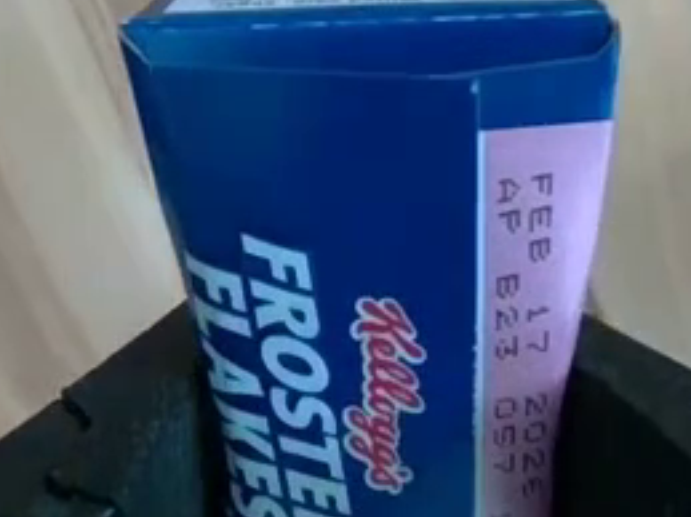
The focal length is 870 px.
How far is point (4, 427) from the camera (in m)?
0.356
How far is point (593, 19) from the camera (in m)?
0.072
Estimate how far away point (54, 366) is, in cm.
35.4
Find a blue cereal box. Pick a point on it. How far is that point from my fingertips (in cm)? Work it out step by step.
Where the fingertips would meet: at (378, 319), depth ≈ 10.9 cm
Blue cereal box: at (374, 67), depth ≈ 7.2 cm
Forward = object depth − fingertip depth = 7.2 − 10.9 = -3.7 cm
Right of the fingertips ≈ -0.4 cm
Down from the fingertips ≈ -2.7 cm
Straight-line distance = √(forward² + right² + down²) = √((-3.7)² + (-0.4)² + (-2.7)²) = 4.6 cm
